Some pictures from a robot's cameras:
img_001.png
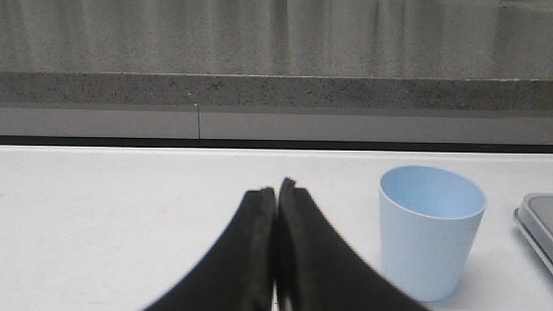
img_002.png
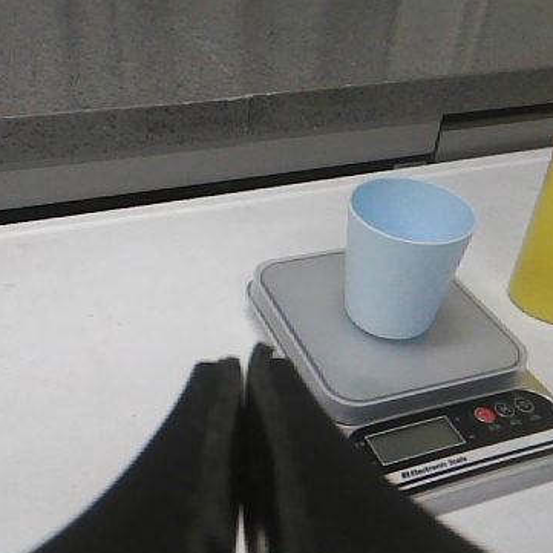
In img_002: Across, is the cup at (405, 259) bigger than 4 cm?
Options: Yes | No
Yes
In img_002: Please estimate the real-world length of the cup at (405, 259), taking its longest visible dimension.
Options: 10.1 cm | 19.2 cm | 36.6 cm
10.1 cm
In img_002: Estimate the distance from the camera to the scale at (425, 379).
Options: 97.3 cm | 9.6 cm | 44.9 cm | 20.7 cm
44.9 cm
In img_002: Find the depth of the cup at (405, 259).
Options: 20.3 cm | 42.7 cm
42.7 cm
